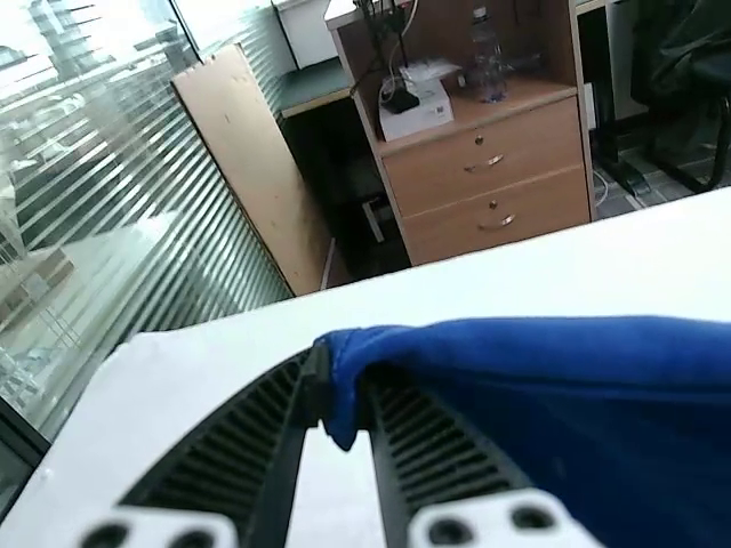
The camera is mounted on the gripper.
Query: How far into the scene is pixel (423, 62), counting from the camera? Report lengths in m. Number only.
Result: 1.72
Query: How far away does pixel (495, 50) sit from the point where this was shot? Report lengths in m. Number only.
Result: 1.62
Query: what depth is the board at (247, 159) at
Report lengths in m. Number only.
Result: 1.56
Query: Tell me which of pixel (165, 388) and pixel (535, 109) is more distant from the lens.
Result: pixel (535, 109)
